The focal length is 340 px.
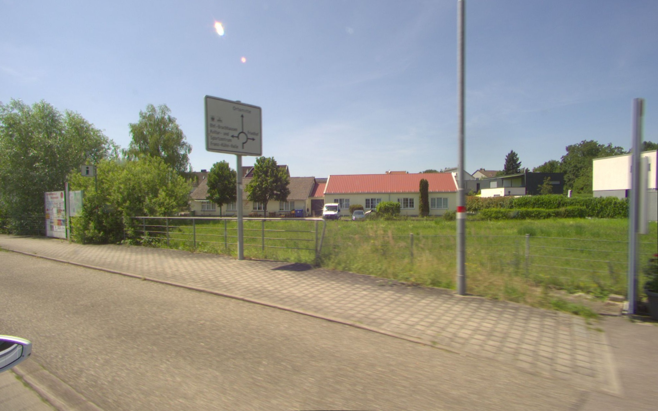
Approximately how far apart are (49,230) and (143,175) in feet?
22.7

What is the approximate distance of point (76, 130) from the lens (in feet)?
62.3

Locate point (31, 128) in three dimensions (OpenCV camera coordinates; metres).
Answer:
(-15.27, -4.11, 17.22)

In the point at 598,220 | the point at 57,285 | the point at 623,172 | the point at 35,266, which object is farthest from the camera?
the point at 623,172

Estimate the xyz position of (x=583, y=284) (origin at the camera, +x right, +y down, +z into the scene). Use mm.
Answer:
(5298, 1454, 7027)

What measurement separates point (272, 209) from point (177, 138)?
17996 mm

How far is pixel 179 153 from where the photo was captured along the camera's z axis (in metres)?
42.8

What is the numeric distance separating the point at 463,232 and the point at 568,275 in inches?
698

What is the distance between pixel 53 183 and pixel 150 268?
14368 mm

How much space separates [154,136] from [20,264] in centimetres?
3330

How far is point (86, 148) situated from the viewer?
717 inches

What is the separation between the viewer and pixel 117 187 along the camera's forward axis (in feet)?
41.5

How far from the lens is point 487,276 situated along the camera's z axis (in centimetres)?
650

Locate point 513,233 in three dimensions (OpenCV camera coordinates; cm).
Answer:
(1248, 143, 2279)

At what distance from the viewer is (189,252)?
32.3 ft

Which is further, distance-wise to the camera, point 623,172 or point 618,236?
point 623,172

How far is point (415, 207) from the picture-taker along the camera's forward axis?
5192 centimetres

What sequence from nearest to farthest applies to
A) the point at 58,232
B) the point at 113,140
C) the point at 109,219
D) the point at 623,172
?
the point at 109,219, the point at 58,232, the point at 113,140, the point at 623,172

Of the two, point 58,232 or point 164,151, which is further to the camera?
point 164,151

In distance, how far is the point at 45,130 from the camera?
55.7 ft

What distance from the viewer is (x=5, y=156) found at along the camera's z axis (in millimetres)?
16950

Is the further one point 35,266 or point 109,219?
point 109,219

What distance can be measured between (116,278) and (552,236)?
916 inches
